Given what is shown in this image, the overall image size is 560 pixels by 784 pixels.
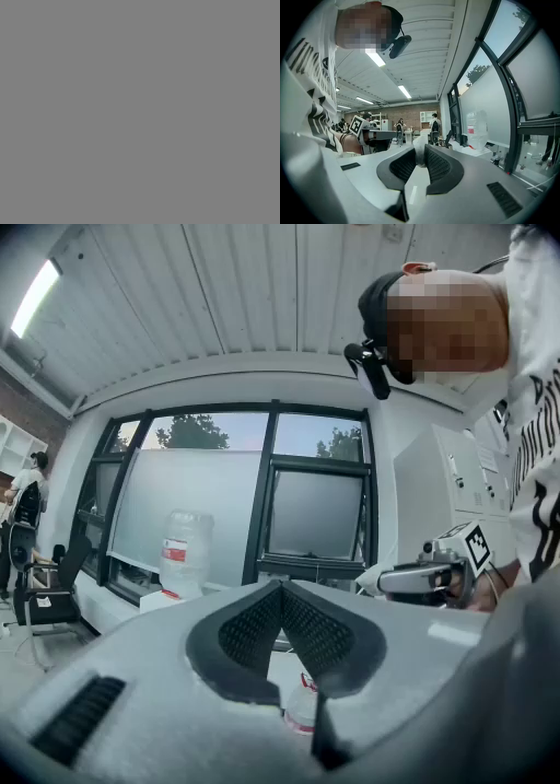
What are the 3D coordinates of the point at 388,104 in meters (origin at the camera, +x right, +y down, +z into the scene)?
(-2.327, -0.576, 4.457)

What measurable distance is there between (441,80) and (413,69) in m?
1.24

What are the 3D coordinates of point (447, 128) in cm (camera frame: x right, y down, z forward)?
(122.8, 76.6, 298.7)

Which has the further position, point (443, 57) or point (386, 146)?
point (443, 57)

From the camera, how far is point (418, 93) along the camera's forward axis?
376.9 cm

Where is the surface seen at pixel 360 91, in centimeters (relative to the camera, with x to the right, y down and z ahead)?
(-298.0, -104.5, 251.1)

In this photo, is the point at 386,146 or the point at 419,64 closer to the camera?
the point at 386,146

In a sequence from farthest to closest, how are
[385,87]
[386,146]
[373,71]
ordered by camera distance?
[385,87], [373,71], [386,146]

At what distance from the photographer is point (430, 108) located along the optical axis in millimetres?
4261

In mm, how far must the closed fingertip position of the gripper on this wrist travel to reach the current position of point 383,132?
169

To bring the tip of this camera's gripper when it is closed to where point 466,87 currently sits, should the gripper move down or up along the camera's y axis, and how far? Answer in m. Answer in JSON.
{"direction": "up", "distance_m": 0.761}

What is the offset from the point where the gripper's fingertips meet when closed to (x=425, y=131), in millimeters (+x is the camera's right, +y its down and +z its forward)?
(275, 971, 3518)

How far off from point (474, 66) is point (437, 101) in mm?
3086

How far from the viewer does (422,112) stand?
159.35 inches

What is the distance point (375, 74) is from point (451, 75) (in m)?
2.54

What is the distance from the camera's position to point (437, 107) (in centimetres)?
421.1

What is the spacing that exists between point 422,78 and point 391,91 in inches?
70.00

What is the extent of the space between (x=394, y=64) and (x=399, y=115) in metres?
3.37

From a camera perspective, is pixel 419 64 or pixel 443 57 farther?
pixel 419 64

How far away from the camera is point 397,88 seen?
9.732 ft

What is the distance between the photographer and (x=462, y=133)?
194.1cm

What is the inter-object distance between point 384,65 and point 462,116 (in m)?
2.90

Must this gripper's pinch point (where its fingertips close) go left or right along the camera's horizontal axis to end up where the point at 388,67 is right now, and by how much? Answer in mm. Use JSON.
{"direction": "left", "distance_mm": 985}

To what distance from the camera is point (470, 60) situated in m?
1.06

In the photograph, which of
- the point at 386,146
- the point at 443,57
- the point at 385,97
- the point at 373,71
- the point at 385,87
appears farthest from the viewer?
the point at 385,97

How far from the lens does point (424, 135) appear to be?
11.254 ft

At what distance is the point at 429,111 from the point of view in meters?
4.25
